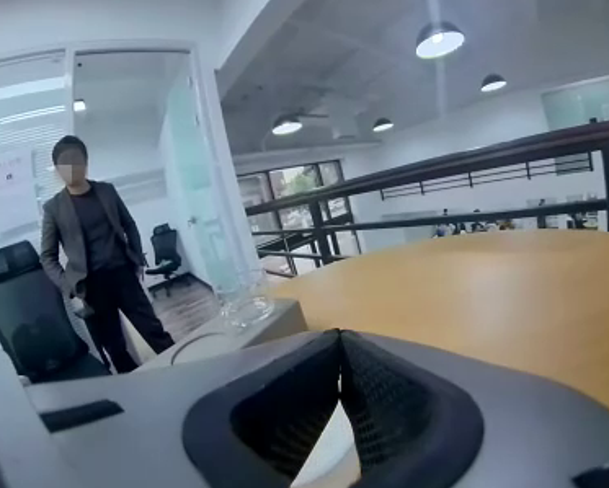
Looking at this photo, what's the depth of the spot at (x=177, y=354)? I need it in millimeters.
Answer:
The distance from the camera to the spot at (x=177, y=354) is 308 millimeters.
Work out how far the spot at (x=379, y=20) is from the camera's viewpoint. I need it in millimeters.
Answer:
From where the picture was taken, the spot at (x=379, y=20) is about 2515 millimeters away.
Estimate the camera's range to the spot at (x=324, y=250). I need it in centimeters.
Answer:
Looking through the camera, the spot at (x=324, y=250) is about 144.2 centimeters away.
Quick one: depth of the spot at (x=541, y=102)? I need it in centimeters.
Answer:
The spot at (x=541, y=102) sits 306.9 centimeters from the camera.
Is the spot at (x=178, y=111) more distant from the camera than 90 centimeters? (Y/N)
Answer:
Y
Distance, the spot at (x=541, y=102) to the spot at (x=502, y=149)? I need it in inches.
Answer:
Taking depth into account, the spot at (x=541, y=102) and the spot at (x=502, y=149) are 212.9 inches apart.
